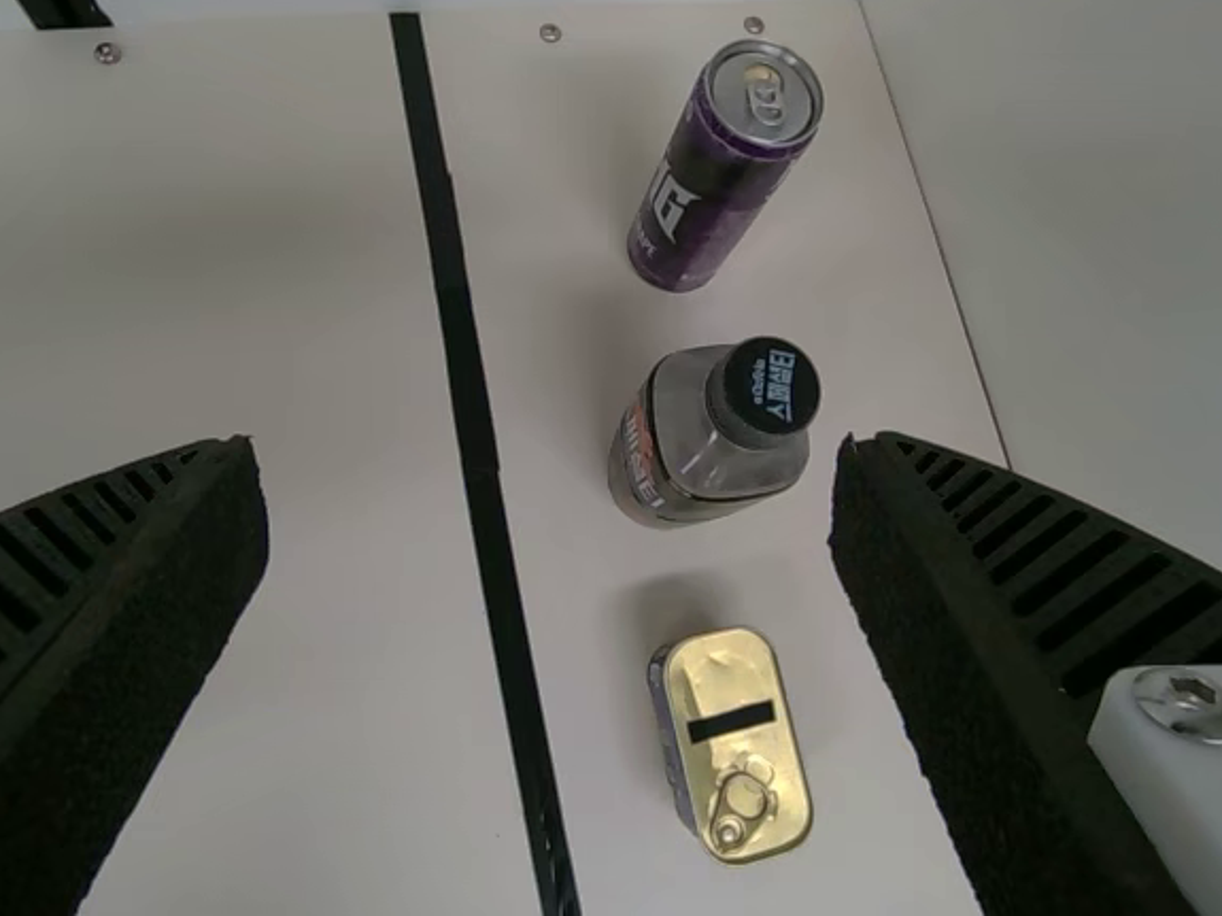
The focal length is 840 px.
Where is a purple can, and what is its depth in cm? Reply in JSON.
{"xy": [725, 160], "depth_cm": 36.4}
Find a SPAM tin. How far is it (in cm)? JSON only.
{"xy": [734, 744], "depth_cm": 38.3}
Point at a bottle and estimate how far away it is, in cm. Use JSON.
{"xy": [715, 430], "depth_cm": 32.2}
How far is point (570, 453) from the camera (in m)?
0.454
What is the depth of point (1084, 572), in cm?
7.8
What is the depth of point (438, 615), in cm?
41.8
